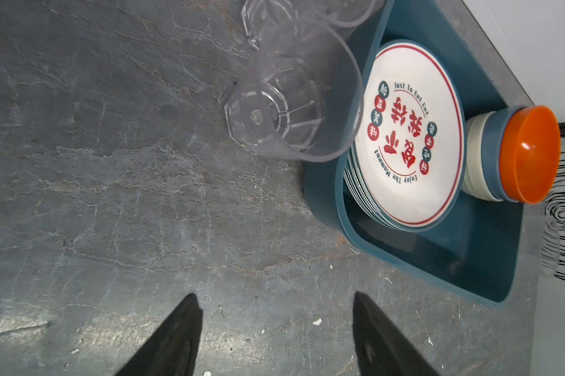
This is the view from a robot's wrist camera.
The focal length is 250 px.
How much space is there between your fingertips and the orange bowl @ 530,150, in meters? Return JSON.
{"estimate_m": 0.417}
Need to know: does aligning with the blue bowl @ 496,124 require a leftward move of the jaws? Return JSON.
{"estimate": false}
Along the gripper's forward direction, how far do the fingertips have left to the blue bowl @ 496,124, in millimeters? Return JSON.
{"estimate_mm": 229}
